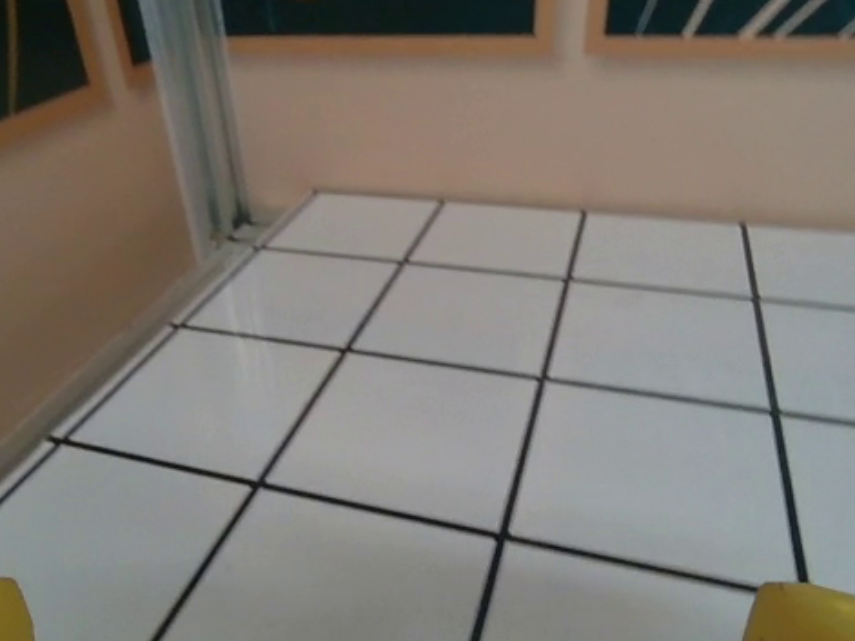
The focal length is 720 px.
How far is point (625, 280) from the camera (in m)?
0.412
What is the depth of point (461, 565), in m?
0.252
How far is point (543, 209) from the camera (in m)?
0.499
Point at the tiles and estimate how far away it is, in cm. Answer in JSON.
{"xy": [396, 443], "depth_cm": 30.8}
